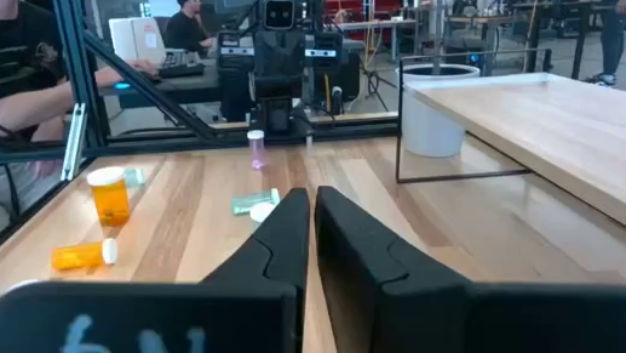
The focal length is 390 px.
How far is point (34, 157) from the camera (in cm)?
76.3
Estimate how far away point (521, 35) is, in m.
4.232
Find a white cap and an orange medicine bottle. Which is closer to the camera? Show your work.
White cap: pixel (104, 176), depth ≈ 49.8 cm
Orange medicine bottle: pixel (93, 255), depth ≈ 42.0 cm
Compare the depths: 42.0 < 49.8
Closer to the camera: orange medicine bottle
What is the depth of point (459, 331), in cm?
3.7
